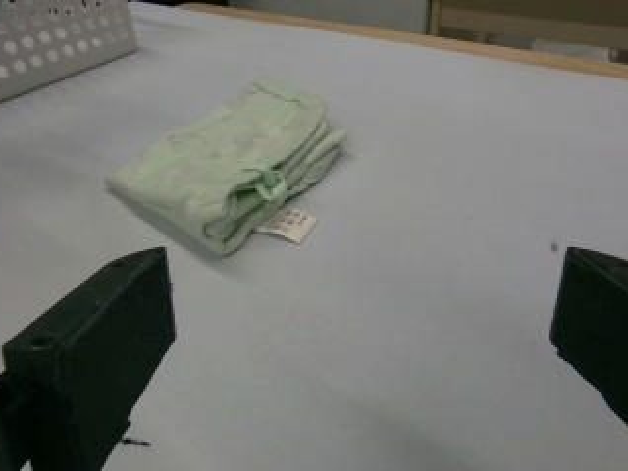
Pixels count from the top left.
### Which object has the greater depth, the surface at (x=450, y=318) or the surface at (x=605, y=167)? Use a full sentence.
Comparing the surface at (x=450, y=318) with the surface at (x=605, y=167), the object at greater depth is the surface at (x=605, y=167).

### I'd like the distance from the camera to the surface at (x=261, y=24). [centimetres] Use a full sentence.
The picture puts the surface at (x=261, y=24) at a depth of 49.5cm.

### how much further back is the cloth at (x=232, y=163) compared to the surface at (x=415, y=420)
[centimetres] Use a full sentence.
Seen from the camera, the cloth at (x=232, y=163) lies further off than the surface at (x=415, y=420) by about 9.4cm.

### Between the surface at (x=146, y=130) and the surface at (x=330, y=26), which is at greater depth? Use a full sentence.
Seen from the camera, of the surface at (x=146, y=130) and the surface at (x=330, y=26) the further one is the surface at (x=330, y=26).

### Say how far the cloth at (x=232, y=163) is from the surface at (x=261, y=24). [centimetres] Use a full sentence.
The segment joining the cloth at (x=232, y=163) and the surface at (x=261, y=24) has a length of 33.2cm.

